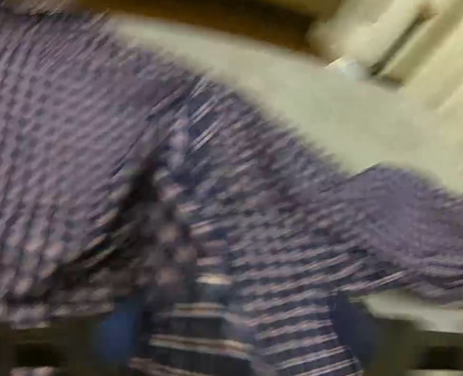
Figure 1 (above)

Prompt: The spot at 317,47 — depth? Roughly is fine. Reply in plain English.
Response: The spot at 317,47 has a depth from the camera of 1.6 m.

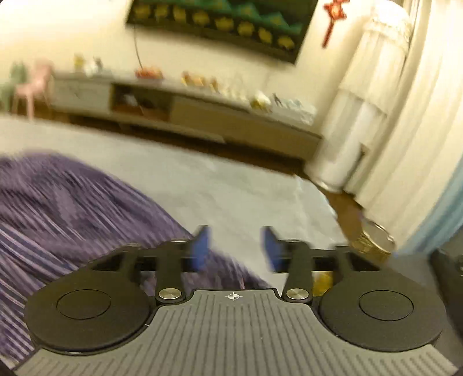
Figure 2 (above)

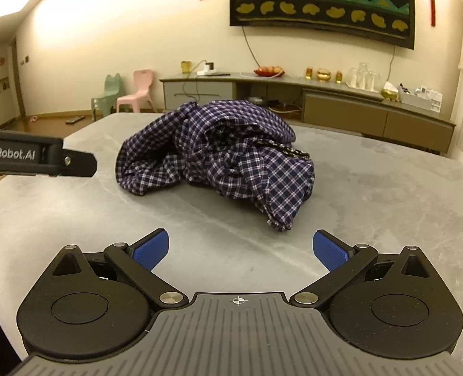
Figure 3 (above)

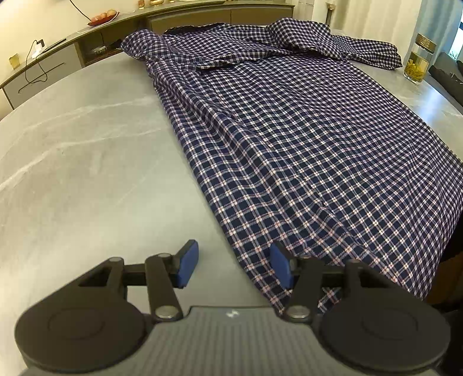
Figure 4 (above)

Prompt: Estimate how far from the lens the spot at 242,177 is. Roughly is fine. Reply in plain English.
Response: The spot at 242,177 appears at a camera distance of 0.2 m.

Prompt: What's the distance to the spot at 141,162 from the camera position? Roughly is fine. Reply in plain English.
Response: The z-distance from the camera to the spot at 141,162 is 0.2 m.

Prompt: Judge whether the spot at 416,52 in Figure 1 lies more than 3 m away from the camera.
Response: No.

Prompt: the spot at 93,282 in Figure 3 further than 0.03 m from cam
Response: Yes.

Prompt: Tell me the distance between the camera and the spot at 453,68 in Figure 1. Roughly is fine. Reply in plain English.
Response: Relative to the camera, the spot at 453,68 in Figure 1 sits at a depth of 1.4 m.

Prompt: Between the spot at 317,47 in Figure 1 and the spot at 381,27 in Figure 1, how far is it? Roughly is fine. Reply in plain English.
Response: The distance from the spot at 381,27 in Figure 1 to the spot at 317,47 in Figure 1 is 0.3 m.

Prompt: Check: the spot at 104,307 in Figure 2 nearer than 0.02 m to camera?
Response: No.

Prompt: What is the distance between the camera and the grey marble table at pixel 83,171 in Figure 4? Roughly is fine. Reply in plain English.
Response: In camera coordinates, the grey marble table at pixel 83,171 in Figure 4 has a depth of 0.2 m.

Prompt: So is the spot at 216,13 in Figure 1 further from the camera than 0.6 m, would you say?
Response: Yes.

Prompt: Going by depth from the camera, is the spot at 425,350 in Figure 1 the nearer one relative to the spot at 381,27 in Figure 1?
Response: Yes.

